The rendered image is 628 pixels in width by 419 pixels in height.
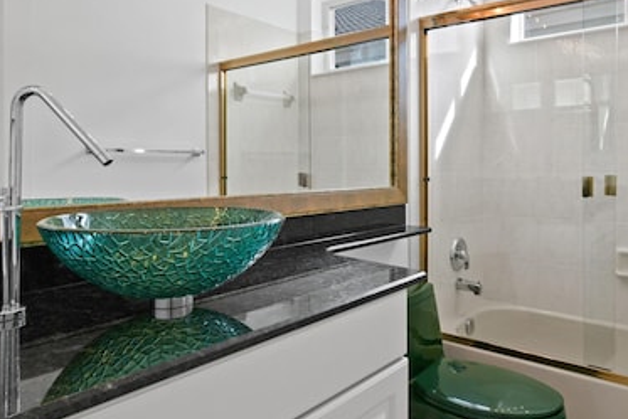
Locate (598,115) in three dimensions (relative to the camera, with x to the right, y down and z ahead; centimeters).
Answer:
(124, -41, 209)

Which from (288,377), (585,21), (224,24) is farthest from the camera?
(585,21)

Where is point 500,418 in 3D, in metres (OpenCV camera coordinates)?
(0.52, 0.57, 1.43)

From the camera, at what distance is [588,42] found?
205 centimetres

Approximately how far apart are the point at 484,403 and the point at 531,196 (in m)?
1.17

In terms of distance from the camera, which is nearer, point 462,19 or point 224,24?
point 224,24

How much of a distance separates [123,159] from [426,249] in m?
1.47

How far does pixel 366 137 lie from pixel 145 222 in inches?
37.5

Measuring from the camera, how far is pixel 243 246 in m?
0.87

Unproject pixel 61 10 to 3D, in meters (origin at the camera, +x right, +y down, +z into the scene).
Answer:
(-0.50, -0.40, 1.03)

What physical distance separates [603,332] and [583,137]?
0.83m

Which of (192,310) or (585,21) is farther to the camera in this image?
(585,21)

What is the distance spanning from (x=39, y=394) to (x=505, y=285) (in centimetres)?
218

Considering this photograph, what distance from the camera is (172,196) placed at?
124 centimetres

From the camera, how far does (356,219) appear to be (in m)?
1.79

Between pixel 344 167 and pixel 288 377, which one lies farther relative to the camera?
pixel 344 167

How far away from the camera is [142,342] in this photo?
81 cm

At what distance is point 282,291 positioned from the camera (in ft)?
3.56

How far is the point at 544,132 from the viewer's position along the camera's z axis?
2237mm

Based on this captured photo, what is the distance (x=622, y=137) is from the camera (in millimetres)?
2172

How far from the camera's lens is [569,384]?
1887 mm

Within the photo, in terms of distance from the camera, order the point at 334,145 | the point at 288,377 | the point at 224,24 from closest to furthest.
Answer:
1. the point at 288,377
2. the point at 224,24
3. the point at 334,145

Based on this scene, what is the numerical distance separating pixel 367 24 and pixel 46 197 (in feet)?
4.02
